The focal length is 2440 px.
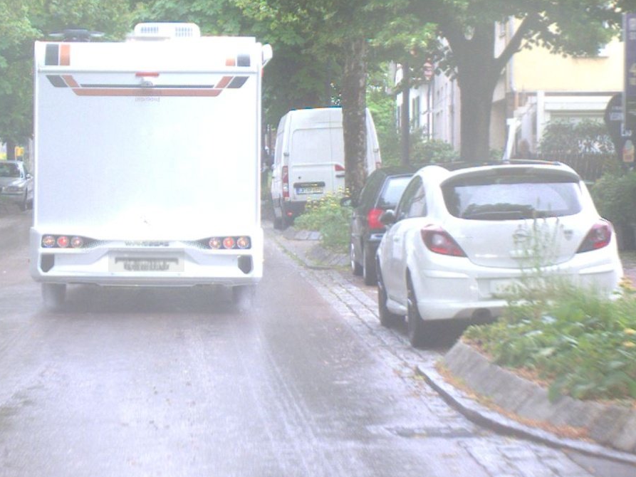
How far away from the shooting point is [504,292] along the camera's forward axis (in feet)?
62.9

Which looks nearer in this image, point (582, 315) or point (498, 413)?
point (498, 413)

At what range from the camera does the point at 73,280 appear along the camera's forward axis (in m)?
22.9

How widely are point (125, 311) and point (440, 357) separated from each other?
545 centimetres

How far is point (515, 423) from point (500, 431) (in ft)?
0.49

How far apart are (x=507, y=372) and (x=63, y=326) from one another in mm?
8149

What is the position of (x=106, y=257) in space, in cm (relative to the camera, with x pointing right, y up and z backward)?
(-199, -18, -2294)

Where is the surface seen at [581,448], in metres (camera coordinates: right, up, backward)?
(1.36, -1.08, -12.74)

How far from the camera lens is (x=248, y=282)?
75.5ft

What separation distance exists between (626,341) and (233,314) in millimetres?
8298

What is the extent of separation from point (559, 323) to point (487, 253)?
3.13 metres

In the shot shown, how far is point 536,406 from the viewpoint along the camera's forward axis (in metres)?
13.8

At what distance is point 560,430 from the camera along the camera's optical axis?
13.2 metres

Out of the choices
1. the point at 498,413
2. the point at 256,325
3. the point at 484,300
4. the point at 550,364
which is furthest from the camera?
the point at 256,325

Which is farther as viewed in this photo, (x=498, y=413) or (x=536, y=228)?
(x=536, y=228)

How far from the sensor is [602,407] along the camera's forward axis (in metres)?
13.1

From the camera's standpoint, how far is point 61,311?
2338 centimetres

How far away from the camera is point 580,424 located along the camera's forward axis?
13.0m

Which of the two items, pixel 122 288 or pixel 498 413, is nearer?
pixel 498 413

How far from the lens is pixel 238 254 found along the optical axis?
75.2ft

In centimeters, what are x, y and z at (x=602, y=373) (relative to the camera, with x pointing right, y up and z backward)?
(154, -73, -1332)

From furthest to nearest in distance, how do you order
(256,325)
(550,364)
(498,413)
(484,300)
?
(256,325) > (484,300) > (550,364) > (498,413)

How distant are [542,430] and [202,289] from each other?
10.1 m
